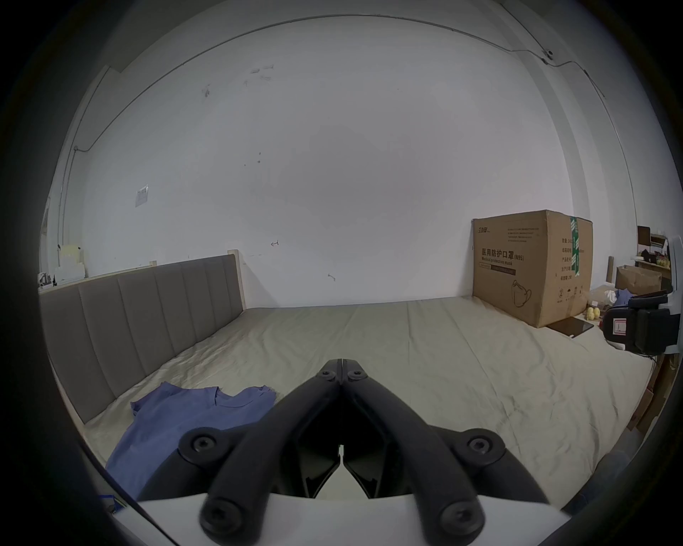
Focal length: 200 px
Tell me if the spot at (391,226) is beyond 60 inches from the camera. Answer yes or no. No.
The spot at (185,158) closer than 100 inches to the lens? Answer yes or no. Yes.
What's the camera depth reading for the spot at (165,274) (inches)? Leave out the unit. 22.7
